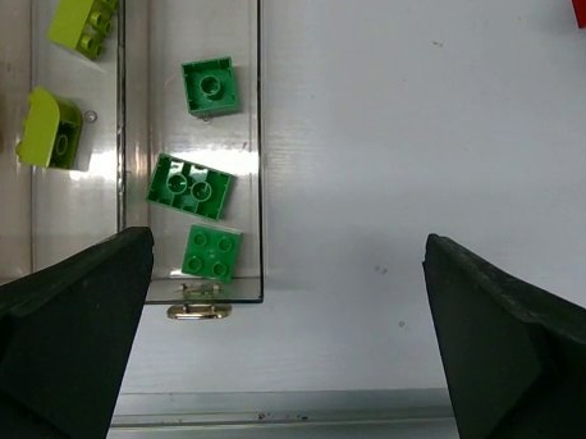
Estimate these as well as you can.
The green brick seen at x=187, y=187 stays where it is. Does the small green lego seen at x=82, y=22 need to move up or down in the image to get there?
[A] down
[B] up
A
Is the green brick seen at x=187, y=187 narrow enough to fit between fingers with a 10 mm opening?
[A] Yes
[B] No
B
To get the green brick seen at x=187, y=187 to the horizontal middle of the wrist-camera image, which way does it need to be moved sideways?
[A] left
[B] right
B
The small green lego seen at x=82, y=22 is the target. Which way does the green brick seen at x=187, y=187 have to move in the image to reach it, right or left?
[A] left
[B] right
A
